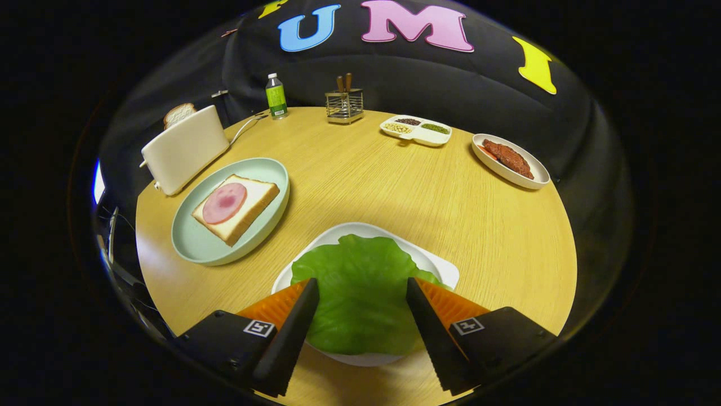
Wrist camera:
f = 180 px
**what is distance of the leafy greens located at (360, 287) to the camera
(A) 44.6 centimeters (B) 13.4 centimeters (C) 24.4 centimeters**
B

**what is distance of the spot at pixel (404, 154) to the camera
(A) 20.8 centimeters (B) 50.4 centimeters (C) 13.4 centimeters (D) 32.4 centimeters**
D

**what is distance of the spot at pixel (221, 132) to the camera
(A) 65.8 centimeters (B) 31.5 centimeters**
B

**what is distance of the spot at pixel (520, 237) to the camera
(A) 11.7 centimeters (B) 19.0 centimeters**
B

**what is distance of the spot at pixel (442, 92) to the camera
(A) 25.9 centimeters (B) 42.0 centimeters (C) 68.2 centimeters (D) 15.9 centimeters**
B

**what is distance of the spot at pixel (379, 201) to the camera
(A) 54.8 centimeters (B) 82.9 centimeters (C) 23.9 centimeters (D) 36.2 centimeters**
C

